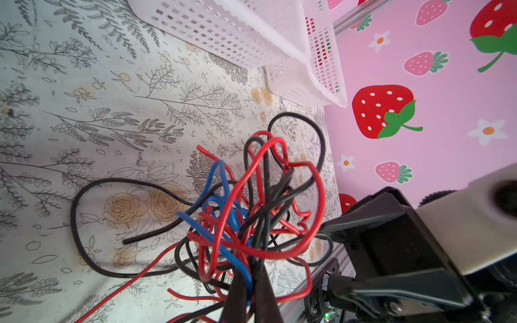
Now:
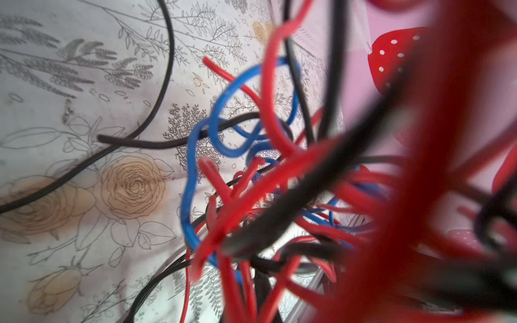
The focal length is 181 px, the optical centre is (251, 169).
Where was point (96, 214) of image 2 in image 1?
[147, 216]
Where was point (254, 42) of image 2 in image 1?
[251, 103]
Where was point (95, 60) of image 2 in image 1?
[154, 129]
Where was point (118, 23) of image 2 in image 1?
[167, 106]
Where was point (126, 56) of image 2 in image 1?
[170, 125]
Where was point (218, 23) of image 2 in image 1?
[226, 95]
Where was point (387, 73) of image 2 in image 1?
[368, 119]
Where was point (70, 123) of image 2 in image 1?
[140, 165]
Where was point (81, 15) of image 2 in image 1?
[150, 106]
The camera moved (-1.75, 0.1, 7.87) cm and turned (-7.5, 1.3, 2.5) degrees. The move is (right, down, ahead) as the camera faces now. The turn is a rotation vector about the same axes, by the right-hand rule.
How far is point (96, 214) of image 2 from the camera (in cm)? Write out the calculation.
Same point in image 1: (147, 216)
Lens distortion: small
With the camera's turn undone = (147, 216) rotated by (7.5, -1.3, -2.5) degrees = (146, 196)
Disparity in x = 146 - 96 = 50 px
Pixels from centre = 146 - 251 = -105 px
Depth = (focal length × move right - pixels from centre × move ahead) / disparity = (181 × (-1.75) - (-105) × 7.87) / 50 = (-316.75 - (-826.35)) / 50 = 509.6 / 50 = 10.2 cm
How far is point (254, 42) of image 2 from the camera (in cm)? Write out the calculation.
Same point in image 1: (251, 103)
Lens distortion: small, but non-square pixels can throw off triangulation
Depth by eye ≈ 24.2 cm
